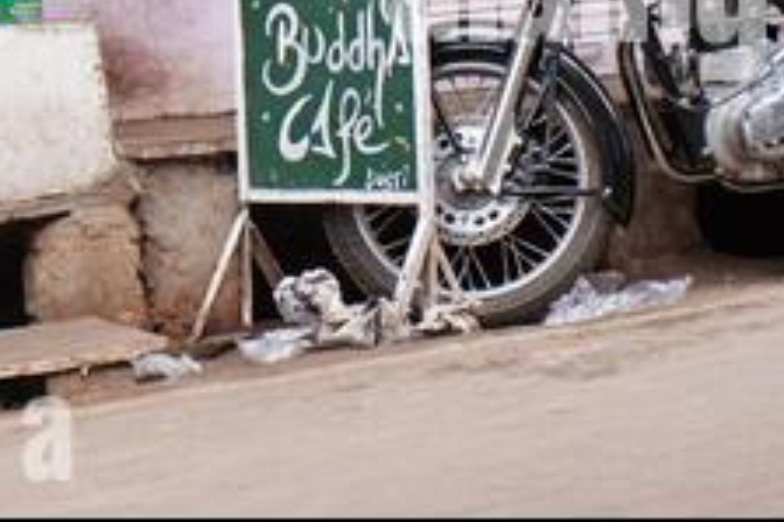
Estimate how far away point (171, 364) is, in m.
5.96
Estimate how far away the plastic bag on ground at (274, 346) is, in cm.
623.4
